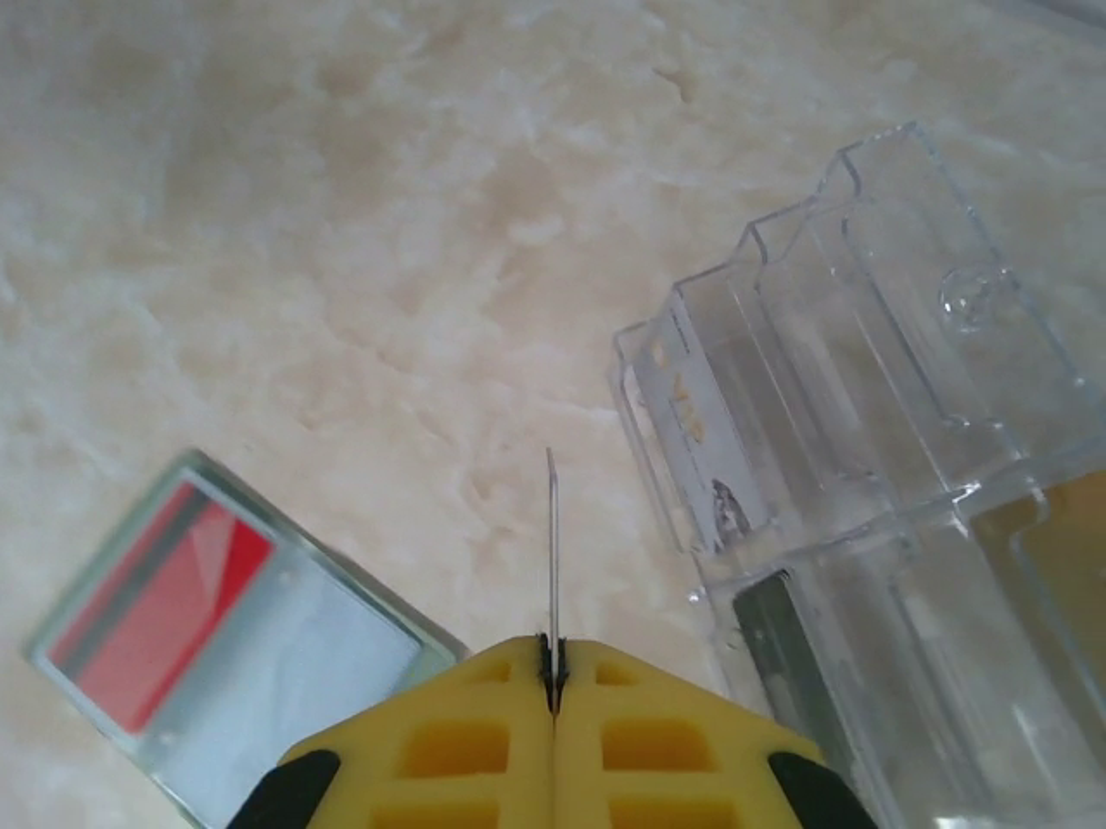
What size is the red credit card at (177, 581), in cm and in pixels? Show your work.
Physical size ≈ 8.6 cm
Endpoints: (90, 697), (230, 513)
Size in the image = sqrt((230 - 90)^2 + (697 - 513)^2) = 231 px
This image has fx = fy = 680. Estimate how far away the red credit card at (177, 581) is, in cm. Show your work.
Depth = focal length * physical size / size in the image = 680 * 8.6 / 231 = 25.3 cm
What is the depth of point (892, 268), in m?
0.28
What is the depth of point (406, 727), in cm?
6.8
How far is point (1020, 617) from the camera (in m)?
0.17
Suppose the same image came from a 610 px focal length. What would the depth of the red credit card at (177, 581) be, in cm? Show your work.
Depth = focal length * physical size / size in the image = 610 * 8.6 / 231 = 22.7 cm
